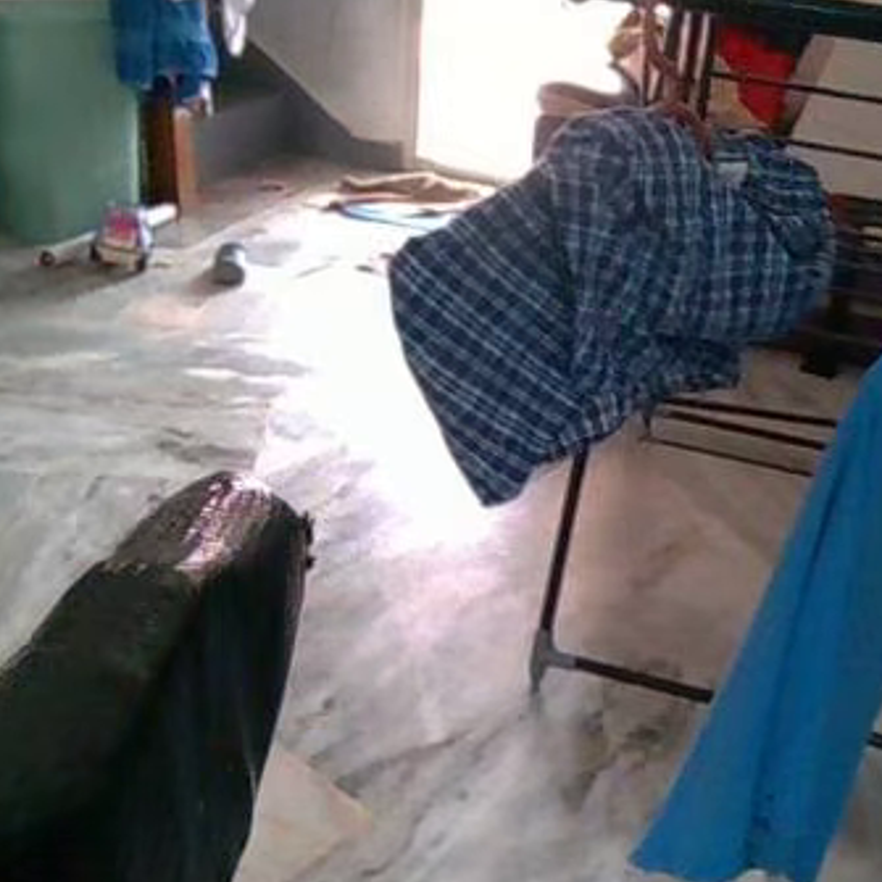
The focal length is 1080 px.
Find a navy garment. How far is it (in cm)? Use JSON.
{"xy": [604, 288], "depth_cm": 67.2}
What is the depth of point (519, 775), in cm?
118.5
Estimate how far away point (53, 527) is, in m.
1.48
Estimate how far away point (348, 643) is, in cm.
134.2
